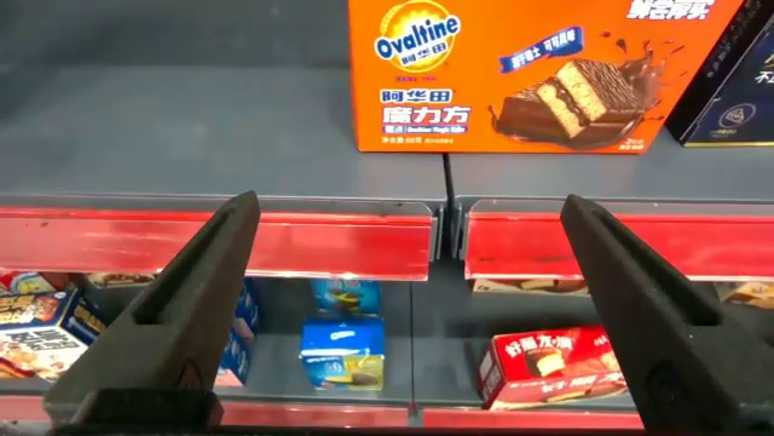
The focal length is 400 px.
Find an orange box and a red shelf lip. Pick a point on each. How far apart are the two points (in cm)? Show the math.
Orange box: pixel (547, 76), depth ≈ 19.8 cm
Red shelf lip: pixel (347, 246), depth ≈ 21.8 cm
Offset across the image ≈ 13.4 cm
Depth offset = 21.8 - 19.8 = 2.0 cm
Distance = √(offset across the image² + depth offset²) = √(13.4² + 2.0²) = 13.5 cm
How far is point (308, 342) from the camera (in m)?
0.457
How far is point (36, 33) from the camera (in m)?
0.346
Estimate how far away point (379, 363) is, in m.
0.468
